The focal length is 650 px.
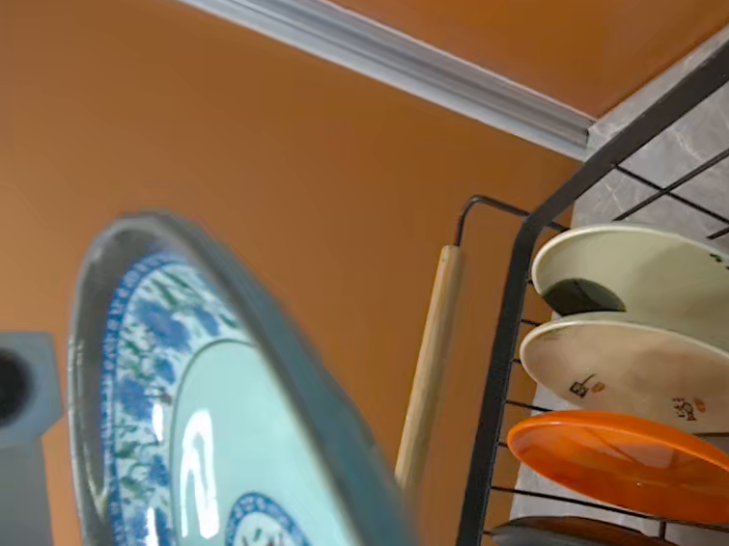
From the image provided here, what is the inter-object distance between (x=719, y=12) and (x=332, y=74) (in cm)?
43.4

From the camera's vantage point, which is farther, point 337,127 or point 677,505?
point 337,127

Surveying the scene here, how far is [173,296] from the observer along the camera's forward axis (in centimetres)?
14.3

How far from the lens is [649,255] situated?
0.344 metres

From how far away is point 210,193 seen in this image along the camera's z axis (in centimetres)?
77.0

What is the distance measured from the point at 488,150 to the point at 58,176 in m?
0.463

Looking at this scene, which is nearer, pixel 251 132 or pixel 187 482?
pixel 187 482

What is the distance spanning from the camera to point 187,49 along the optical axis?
78.1 cm

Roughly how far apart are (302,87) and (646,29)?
0.388 m

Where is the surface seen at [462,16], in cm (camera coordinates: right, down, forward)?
(11.0, -25.6, 70.1)

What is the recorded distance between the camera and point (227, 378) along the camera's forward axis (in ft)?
0.447

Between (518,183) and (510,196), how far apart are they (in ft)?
0.066

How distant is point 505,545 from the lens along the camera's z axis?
0.352m

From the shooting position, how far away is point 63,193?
750 millimetres

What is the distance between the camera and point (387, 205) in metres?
0.796

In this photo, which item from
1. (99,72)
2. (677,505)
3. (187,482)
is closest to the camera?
(187,482)

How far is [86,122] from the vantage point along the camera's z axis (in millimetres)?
761

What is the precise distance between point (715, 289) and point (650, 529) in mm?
201

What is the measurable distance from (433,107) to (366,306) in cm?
24.5

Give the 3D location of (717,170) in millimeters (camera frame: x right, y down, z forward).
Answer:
(281, -79, 474)

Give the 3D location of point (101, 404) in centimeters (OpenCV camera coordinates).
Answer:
(-6.5, 3.2, 18.8)

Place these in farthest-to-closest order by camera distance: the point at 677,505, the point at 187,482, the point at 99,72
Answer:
the point at 99,72, the point at 677,505, the point at 187,482
